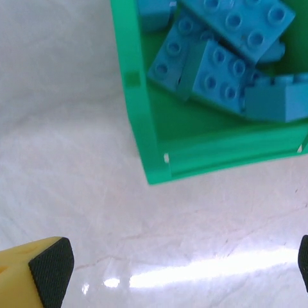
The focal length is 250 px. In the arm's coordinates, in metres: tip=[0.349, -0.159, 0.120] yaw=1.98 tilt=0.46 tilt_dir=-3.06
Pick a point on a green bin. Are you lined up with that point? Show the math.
Green bin: pixel (145, 138)
Going straight down, the gripper lands at: (164, 198)
Error right in the image ≈ -0.013 m
Error up in the image ≈ 0.043 m
Image right, in the arm's axes = (cos(yaw), sin(yaw)) = (cos(1.98), sin(1.98)) = (-0.398, 0.917)
Image up, in the arm's axes = (-sin(yaw), cos(yaw)) = (-0.917, -0.398)
Move = error right × image right + error up × image up = -0.013 × (-0.398, 0.917) + 0.043 × (-0.917, -0.398) = (-0.034, -0.029) m
New position = tip + move = (0.349, -0.159) + (-0.034, -0.029) = (0.315, -0.188) m
Distance to move = √((-0.034)² + (-0.029)²) = 0.045 m
Lined up (within 0.02 m)? 0.045 ≥ 0.02, so no
